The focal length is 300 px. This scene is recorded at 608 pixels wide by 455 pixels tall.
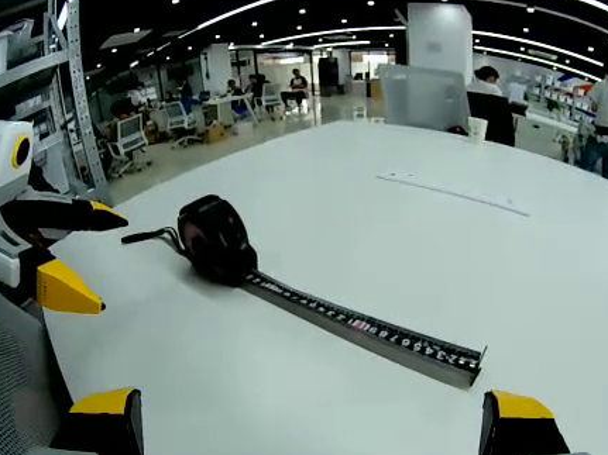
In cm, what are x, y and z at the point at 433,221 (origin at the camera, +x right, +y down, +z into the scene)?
(18.5, -1.0, 39.8)

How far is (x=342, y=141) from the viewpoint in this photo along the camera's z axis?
84.2 centimetres

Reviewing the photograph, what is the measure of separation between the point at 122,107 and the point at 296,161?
14.109 feet

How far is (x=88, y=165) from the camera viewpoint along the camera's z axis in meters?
0.81

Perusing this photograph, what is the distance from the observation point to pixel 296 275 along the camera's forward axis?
0.31 meters

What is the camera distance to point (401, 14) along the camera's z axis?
4.47 meters

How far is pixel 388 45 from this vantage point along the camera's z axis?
5.05 metres

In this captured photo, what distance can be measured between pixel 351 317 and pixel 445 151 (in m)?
0.67

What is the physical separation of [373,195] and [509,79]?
6510 millimetres

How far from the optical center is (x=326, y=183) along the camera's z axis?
21.28 inches

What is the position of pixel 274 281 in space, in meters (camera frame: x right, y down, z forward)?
(-0.030, 0.054, 0.298)

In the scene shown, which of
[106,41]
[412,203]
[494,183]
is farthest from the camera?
[106,41]

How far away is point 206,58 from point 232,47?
0.58m

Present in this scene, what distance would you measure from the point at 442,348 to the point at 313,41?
641.4 centimetres

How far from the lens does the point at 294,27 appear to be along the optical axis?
16.983 ft

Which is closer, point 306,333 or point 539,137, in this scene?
point 306,333

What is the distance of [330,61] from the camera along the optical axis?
201.50 inches

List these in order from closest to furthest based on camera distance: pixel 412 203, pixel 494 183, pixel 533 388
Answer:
pixel 533 388
pixel 412 203
pixel 494 183

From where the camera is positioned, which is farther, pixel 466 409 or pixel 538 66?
pixel 538 66

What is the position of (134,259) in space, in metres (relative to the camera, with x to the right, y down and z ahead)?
(-0.234, 0.041, 0.364)

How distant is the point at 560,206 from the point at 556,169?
36.3cm

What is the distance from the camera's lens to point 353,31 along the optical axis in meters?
5.06

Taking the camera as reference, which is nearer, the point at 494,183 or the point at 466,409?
the point at 466,409
